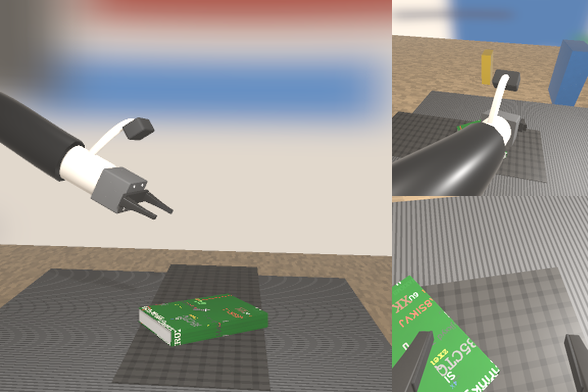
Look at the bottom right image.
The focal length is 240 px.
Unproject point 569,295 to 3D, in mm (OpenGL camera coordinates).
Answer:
(134, -1, -392)

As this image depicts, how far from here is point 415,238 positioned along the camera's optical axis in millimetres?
444

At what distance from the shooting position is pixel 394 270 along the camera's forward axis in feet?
1.349

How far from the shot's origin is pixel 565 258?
427mm

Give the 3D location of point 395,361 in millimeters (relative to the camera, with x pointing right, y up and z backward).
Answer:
(-119, -85, -313)

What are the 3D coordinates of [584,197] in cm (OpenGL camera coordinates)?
(21.3, 21.8, -50.6)

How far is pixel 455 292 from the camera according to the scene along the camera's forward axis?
39.0 cm

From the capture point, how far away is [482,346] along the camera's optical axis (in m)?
0.349

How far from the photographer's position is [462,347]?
12.65 inches

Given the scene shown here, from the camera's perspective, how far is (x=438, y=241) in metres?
0.441

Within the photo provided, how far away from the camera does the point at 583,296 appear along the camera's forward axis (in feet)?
1.282

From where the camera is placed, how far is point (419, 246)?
0.435 metres
